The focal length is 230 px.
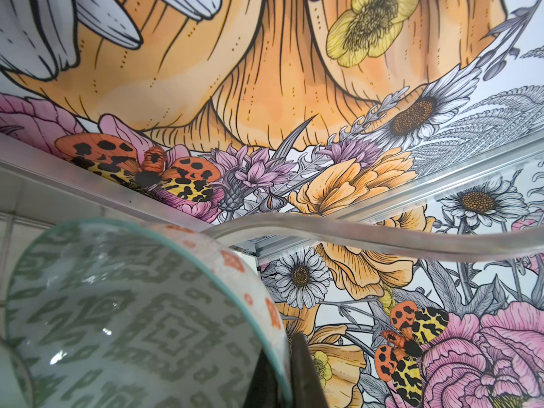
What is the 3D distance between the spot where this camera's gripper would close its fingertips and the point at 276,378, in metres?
0.027

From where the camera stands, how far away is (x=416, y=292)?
1.303ft

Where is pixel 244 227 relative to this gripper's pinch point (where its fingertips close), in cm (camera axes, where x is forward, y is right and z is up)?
(5.5, -2.1, 4.1)

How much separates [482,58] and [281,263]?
0.434 meters

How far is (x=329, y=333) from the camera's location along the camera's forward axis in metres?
0.431

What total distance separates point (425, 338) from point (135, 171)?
1.614ft

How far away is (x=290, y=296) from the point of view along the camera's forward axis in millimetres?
483

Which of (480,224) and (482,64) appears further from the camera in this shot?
(480,224)

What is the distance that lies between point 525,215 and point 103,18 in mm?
592

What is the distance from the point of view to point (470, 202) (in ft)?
1.337

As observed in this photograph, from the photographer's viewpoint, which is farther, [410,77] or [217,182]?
[217,182]

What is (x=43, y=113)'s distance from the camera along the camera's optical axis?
6.71 inches

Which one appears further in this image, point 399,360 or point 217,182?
point 399,360

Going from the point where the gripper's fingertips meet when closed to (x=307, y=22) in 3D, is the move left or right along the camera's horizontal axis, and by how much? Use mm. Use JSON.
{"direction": "right", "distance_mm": 20}

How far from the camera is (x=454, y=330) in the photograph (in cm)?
35.9

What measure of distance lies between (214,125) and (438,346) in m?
0.469

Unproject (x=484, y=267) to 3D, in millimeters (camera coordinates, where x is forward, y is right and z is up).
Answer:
(370, 371, -103)

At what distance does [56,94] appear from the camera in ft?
0.530

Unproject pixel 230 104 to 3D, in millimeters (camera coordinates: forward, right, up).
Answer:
(196, -34, 76)

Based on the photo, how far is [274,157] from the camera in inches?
10.60

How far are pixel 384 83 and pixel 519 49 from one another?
0.463 ft

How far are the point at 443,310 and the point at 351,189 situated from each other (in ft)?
0.837

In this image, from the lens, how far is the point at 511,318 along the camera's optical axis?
33.7cm

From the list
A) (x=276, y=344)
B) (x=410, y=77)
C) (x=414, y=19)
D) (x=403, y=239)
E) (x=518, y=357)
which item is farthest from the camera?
(x=518, y=357)

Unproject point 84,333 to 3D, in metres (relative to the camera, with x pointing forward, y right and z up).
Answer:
(0.111, -0.089, -0.058)

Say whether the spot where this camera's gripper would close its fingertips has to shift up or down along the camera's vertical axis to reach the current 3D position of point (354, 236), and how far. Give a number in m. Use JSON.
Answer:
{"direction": "up", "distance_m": 0.039}

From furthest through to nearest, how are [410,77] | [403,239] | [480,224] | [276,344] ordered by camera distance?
[480,224] > [410,77] > [403,239] > [276,344]
